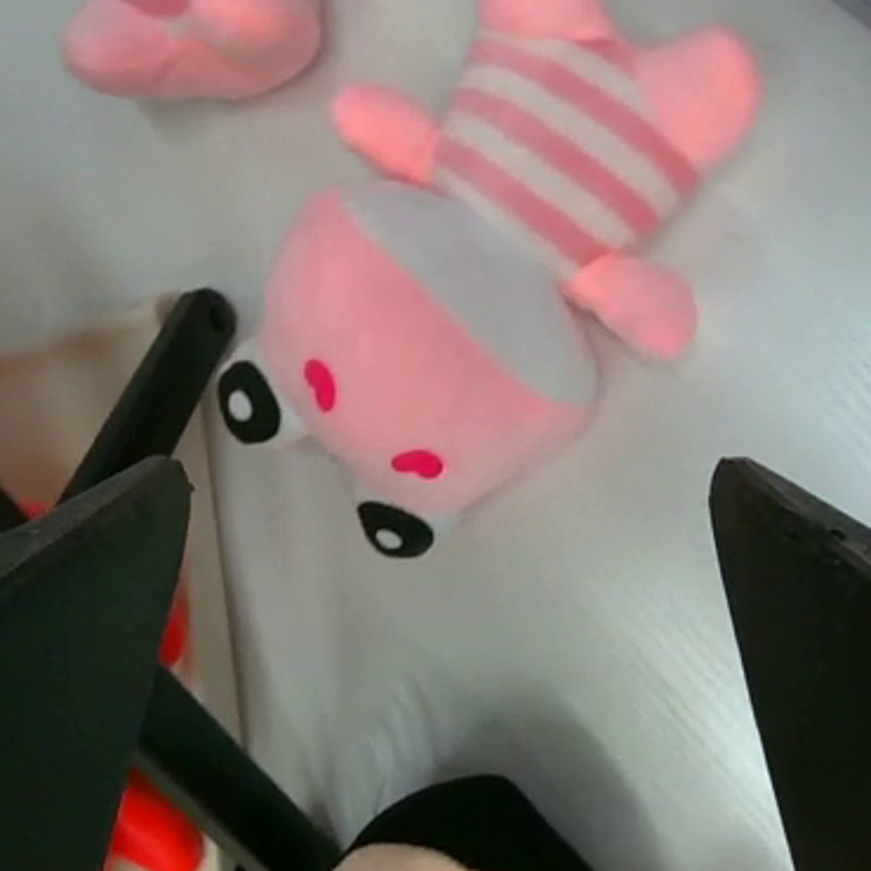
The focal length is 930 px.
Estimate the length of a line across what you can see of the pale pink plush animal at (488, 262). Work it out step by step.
Real size ≈ 16.6 cm
Opposite edges: (360, 491), (618, 33)
Size in pixels = √((618 − 360)² + (491 − 33)²) = 526 px
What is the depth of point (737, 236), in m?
0.316
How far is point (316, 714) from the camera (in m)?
0.358
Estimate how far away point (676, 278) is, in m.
0.284
